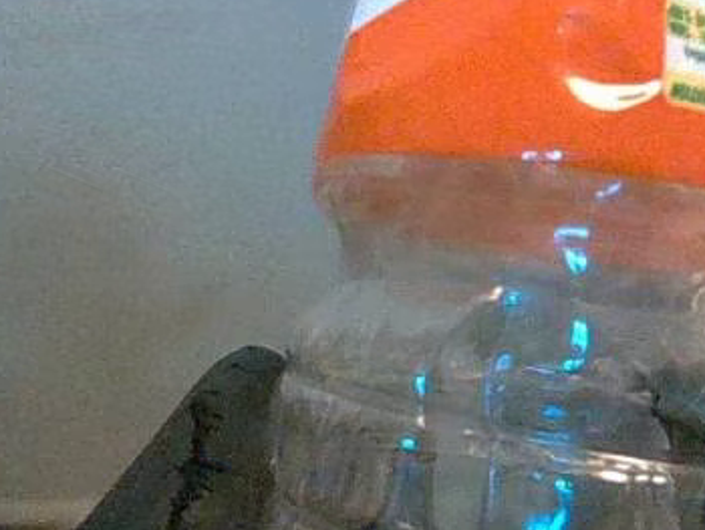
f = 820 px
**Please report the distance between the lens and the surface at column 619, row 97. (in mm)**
63 millimetres

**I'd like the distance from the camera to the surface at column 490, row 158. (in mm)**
65 millimetres

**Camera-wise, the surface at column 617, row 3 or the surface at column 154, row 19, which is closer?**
The surface at column 617, row 3

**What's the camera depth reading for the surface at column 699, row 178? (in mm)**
63 millimetres

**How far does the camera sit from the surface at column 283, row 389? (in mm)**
81 millimetres

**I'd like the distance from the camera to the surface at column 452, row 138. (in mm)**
66 millimetres

